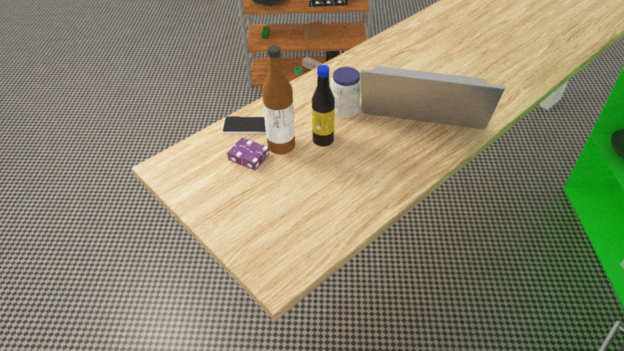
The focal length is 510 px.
Of the laptop at pixel 429,96 and the point at 360,64, the camera is farther from the point at 360,64.
From the lens, the box at pixel 248,153 is about 1.33 metres away.
Of the bottle at pixel 278,106 and the phone at pixel 244,125, the one with the larger depth is the phone.
Taking depth into account, the phone at pixel 244,125 and the box at pixel 248,153 are 0.14 metres apart.
Checking the point at 9,344 against the point at 269,128, the one with less depth is the point at 269,128.
Of the point at 540,15 and the point at 547,132, the one sitting further away is the point at 547,132.
The distance from the camera to the point at 477,92 is 1.25 metres.
In camera coordinates, the point at 452,117 has a depth of 1.40 metres.
